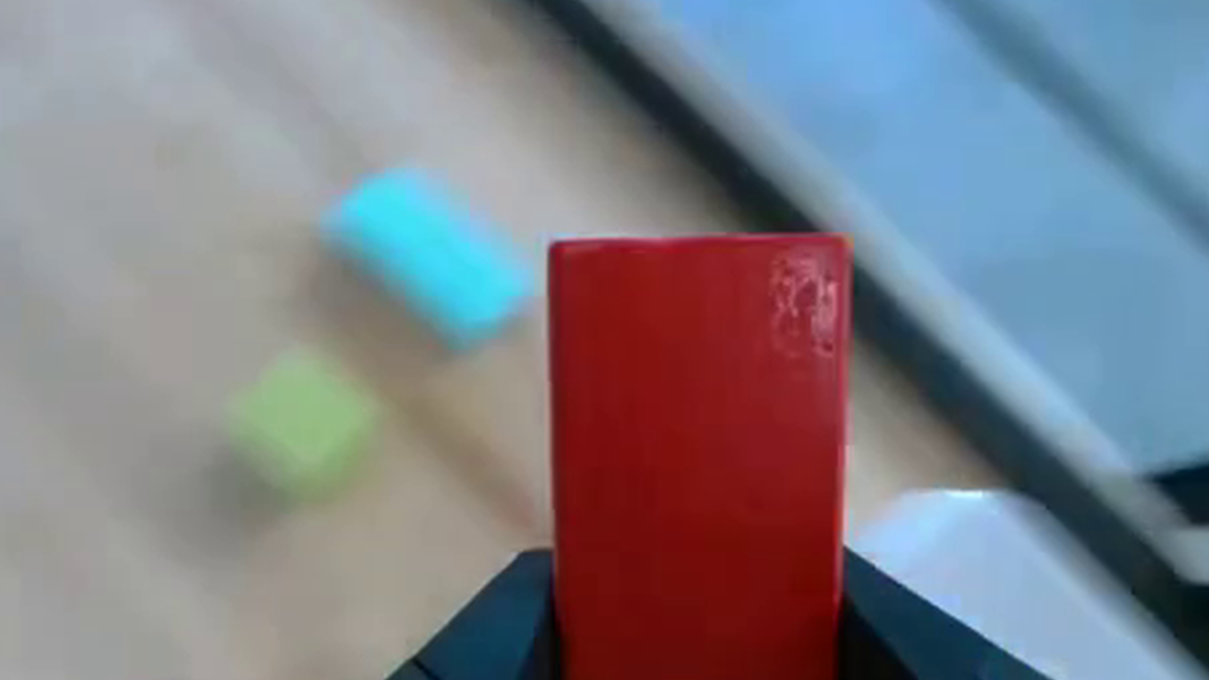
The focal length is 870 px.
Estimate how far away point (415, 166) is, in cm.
31.2
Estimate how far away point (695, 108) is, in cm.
33.4
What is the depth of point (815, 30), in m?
1.54
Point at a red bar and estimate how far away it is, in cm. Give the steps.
Position in the image: (697, 513)
Edges: (556, 529), (839, 529)
Span in pixels = 839 - 556 = 283 px
Real span ≈ 2.9 cm
Depth = focal length · real span / span in pixels = 870 · 2.9 / 283 = 8.9 cm
